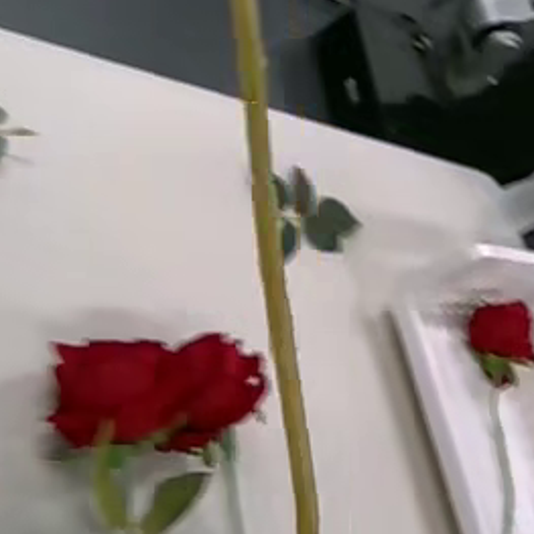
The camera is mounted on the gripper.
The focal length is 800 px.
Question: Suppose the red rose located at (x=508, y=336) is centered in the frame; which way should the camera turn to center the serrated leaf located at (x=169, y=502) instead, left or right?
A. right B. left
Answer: B

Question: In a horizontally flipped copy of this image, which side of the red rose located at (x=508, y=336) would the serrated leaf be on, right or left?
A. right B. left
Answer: A

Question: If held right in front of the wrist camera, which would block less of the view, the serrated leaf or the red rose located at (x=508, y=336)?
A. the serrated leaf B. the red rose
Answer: A

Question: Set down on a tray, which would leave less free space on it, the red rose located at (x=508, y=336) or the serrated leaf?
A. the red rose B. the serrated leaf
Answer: A

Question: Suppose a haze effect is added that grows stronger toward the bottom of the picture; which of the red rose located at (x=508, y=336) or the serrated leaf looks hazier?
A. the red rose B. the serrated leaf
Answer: B

